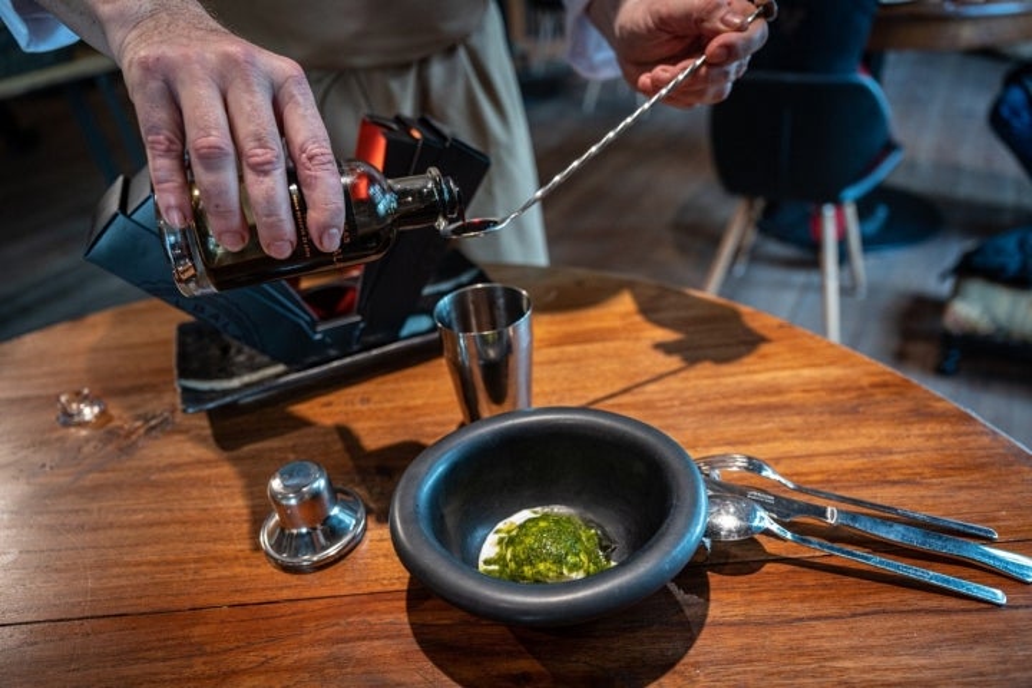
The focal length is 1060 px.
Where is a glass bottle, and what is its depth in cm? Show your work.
Pixel: (359, 230)
Endpoints: (172, 267), (459, 192)
Apparent span = sqrt((459 - 172)^2 + (267 - 192)^2) = 297 px
Actual span: about 16.5 cm
Depth = focal length * actual span / apparent span = 1060 * 16.5 / 297 = 58.9 cm
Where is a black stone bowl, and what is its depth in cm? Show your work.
Pixel: (548, 475)
Endpoints: (390, 521), (705, 498)
Apparent span = sqrt((705 - 390)^2 + (521 - 498)^2) = 316 px
Actual span: about 17.3 cm
Depth = focal length * actual span / apparent span = 1060 * 17.3 / 316 = 58.0 cm
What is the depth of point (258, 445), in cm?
71.9
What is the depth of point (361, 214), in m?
0.589
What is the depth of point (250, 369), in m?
0.775
